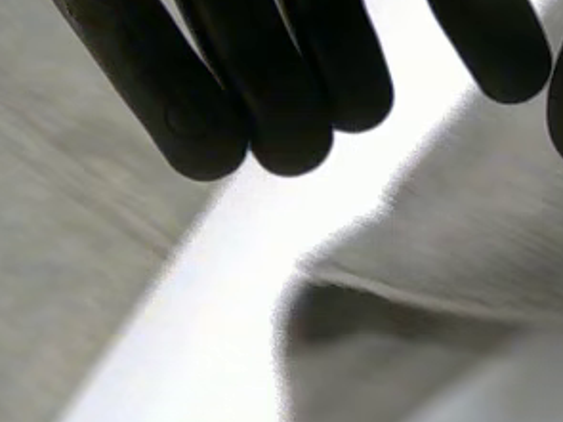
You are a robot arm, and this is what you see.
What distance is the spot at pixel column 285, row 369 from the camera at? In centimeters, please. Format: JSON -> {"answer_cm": 25.5}
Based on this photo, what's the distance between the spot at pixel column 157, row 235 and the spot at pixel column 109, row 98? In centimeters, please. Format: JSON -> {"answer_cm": 11.2}
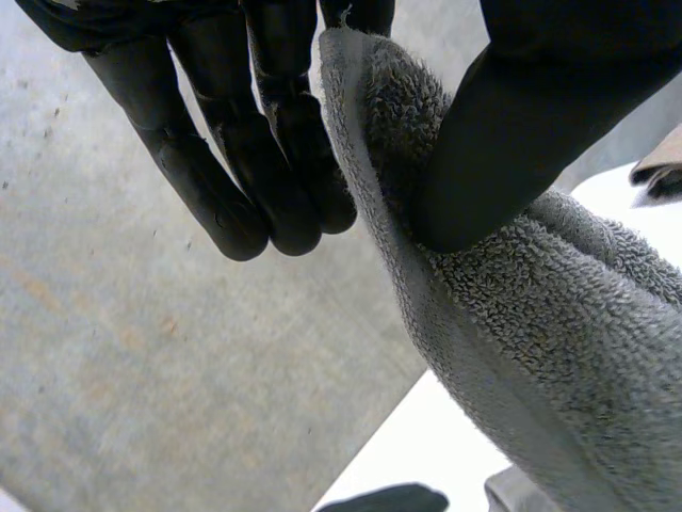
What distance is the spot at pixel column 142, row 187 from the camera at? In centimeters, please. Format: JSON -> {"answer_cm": 70.7}
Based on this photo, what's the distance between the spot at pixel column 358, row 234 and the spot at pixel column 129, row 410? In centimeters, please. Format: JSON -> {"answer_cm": 50.1}
